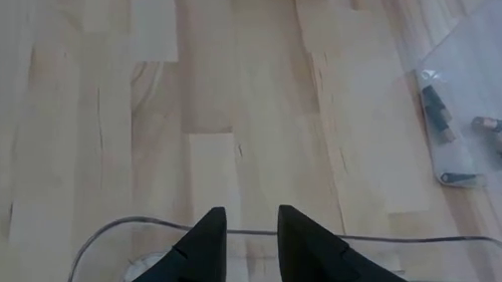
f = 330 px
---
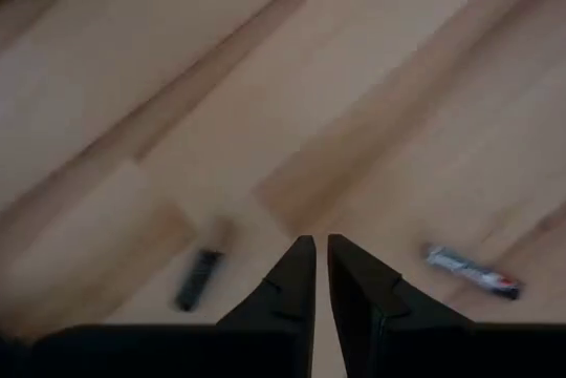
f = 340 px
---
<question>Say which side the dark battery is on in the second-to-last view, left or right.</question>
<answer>right</answer>
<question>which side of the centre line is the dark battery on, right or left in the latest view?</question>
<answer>left</answer>
